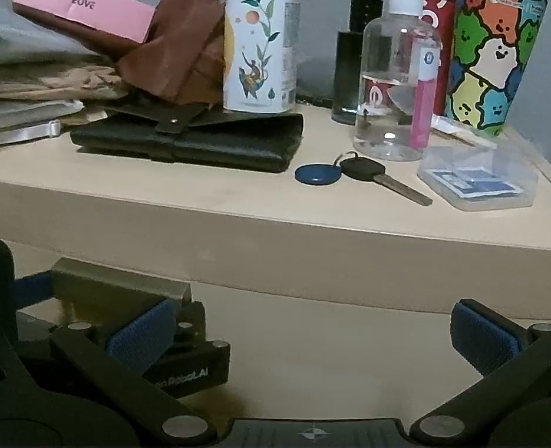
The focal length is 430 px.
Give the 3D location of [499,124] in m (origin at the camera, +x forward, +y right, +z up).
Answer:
(0.376, 0.215, 0.095)

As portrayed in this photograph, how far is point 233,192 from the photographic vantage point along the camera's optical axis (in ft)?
0.830

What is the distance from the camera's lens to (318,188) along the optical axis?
26.1 centimetres

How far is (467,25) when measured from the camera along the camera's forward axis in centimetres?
33.4

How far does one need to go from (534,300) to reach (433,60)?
17.6cm

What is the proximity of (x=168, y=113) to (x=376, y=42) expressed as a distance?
0.521ft

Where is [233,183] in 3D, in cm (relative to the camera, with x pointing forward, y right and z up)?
(26.5, -2.6, 2.5)

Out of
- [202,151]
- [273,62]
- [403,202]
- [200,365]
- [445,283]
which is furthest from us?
[273,62]

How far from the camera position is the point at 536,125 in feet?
1.754

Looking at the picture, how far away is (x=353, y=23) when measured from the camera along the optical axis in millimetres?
367

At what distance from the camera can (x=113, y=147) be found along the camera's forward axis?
0.296 meters

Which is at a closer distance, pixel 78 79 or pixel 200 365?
pixel 200 365

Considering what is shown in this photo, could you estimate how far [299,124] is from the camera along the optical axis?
1.066 feet

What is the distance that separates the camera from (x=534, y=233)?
214 mm

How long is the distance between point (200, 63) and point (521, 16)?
284 mm

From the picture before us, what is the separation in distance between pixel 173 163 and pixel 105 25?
6.95 inches

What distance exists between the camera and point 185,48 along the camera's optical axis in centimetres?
35.3

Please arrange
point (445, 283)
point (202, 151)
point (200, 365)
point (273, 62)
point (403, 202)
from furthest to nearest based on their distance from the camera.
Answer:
point (273, 62) → point (202, 151) → point (403, 202) → point (445, 283) → point (200, 365)

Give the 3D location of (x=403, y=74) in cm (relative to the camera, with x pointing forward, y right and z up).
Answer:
(28.0, 8.7, 10.2)

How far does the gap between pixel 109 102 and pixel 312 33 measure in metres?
0.298

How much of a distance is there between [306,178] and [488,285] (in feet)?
0.405

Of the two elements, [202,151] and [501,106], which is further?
[501,106]
